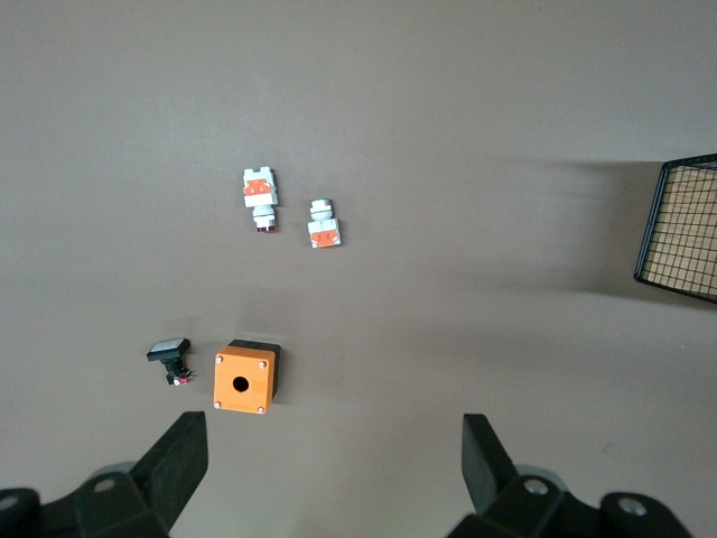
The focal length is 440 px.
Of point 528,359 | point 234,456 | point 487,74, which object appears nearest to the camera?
point 487,74

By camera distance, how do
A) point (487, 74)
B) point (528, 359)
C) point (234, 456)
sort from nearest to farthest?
point (487, 74), point (528, 359), point (234, 456)

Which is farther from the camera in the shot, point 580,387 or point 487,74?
point 580,387

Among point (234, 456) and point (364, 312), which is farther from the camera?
point (234, 456)

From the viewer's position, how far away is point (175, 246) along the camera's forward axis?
2.000ft

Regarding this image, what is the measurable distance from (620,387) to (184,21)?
77.2cm

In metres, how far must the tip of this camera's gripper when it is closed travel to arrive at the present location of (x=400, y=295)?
0.45

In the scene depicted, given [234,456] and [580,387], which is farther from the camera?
[234,456]

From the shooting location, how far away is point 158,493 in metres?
0.12

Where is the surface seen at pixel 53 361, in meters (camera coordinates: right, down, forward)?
(-0.465, 0.132, 0.647)

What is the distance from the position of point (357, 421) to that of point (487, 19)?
57.0 centimetres

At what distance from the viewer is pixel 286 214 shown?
1.951 ft

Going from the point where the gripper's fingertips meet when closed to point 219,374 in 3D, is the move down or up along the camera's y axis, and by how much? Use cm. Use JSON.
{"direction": "down", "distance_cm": 7.1}

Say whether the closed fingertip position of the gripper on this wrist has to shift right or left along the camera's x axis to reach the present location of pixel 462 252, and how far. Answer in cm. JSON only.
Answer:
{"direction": "right", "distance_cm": 14.6}

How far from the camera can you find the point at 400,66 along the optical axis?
55.7cm

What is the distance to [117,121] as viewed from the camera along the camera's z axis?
0.59 meters

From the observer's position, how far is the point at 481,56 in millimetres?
550

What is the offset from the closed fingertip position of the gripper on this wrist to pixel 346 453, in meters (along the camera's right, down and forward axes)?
(-0.013, 0.205, 0.480)

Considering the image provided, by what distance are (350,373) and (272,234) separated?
8.88 inches

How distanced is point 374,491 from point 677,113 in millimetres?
663

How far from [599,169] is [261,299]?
0.49 m

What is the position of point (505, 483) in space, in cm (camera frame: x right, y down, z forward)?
(3.8, 5.5, 11.3)

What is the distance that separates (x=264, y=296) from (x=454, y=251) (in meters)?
0.27

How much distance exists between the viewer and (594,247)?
0.58 m

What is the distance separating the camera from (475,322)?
0.60m

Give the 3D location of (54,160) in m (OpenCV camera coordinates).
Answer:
(-0.429, -0.157, 0.599)

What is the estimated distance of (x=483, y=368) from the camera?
0.61 metres
